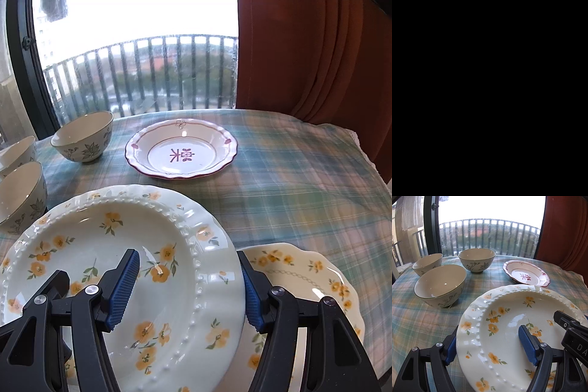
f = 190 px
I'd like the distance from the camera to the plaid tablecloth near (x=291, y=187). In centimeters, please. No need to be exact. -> 26cm
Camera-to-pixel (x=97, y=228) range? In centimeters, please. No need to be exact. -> 15cm
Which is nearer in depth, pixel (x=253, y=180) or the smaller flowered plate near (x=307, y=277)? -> the smaller flowered plate near (x=307, y=277)
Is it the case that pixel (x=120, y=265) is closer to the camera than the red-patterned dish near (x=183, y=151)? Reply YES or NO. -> YES
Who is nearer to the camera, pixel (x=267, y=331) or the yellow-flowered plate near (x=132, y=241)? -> pixel (x=267, y=331)
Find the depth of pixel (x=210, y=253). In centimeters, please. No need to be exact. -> 11cm
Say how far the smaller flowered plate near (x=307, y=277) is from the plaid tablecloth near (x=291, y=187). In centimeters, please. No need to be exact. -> 15cm
